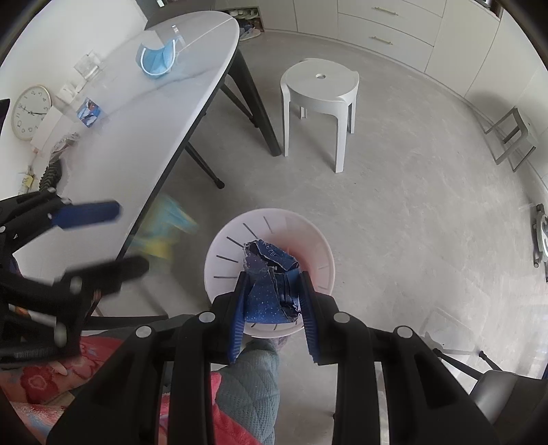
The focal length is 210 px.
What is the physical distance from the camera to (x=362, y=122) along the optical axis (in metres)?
1.011

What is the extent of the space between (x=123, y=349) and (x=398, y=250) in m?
0.979

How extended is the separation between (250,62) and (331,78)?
3.691 feet

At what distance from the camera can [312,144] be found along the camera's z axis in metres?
1.018

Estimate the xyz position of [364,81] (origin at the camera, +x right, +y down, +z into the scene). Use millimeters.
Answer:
(627, -988, 1099)

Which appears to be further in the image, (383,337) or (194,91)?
(194,91)

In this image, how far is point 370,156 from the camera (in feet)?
3.117

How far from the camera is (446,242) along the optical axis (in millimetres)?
774

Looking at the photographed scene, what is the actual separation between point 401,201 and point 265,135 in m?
0.699

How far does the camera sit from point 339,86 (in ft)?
1.930

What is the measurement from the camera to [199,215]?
3.331 ft

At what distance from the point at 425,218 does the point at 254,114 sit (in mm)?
902

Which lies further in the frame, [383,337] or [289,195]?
[289,195]

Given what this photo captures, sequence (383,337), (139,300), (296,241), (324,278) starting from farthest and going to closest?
1. (139,300)
2. (296,241)
3. (324,278)
4. (383,337)

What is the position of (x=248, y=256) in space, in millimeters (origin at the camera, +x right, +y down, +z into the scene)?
(-14, 17, 119)

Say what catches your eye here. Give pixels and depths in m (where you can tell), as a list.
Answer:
- white stool (319,86): 0.599 m
- dark blue dotted wrapper (271,284): 0.105 m
- small blue-and-white packet (90,111)
- bin (322,246): 0.397 m

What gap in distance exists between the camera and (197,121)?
0.233m

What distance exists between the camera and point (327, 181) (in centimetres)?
95.2
